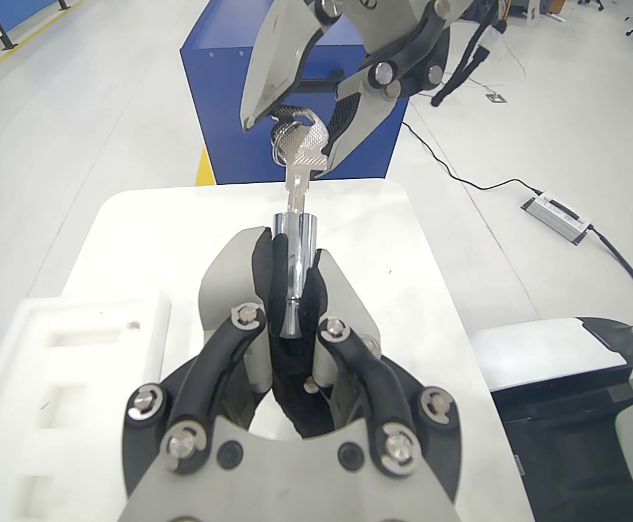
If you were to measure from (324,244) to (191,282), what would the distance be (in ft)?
0.735

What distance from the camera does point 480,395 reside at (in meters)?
0.364

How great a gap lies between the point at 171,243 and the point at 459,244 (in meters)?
1.219

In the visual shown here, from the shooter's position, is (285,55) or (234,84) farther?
(234,84)

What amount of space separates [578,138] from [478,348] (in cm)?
204.2

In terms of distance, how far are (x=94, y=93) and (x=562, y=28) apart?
197.86 inches

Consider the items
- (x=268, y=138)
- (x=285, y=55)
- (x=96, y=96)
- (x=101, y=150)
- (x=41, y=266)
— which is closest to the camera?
(x=285, y=55)

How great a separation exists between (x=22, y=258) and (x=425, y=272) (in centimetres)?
161.6

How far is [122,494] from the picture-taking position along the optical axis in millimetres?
246

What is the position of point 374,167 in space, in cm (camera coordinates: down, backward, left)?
(-20.6, -63.5, -12.8)

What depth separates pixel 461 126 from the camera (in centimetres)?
185.2

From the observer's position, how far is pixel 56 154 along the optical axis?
1495 millimetres

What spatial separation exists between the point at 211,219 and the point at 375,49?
0.436 meters

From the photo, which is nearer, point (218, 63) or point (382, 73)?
point (382, 73)

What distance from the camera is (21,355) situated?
312 mm

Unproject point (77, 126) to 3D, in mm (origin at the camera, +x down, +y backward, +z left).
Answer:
(-883, -1656, 1558)

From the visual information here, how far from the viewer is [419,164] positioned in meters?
1.609

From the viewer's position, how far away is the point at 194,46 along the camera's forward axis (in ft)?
1.459

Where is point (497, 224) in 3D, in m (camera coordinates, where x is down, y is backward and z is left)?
(-0.173, -1.389, -0.857)

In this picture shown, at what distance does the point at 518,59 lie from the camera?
2.567 metres

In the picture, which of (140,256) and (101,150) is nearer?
(140,256)

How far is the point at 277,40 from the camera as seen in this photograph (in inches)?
4.04

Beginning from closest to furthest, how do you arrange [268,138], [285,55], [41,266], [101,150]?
[285,55], [268,138], [41,266], [101,150]
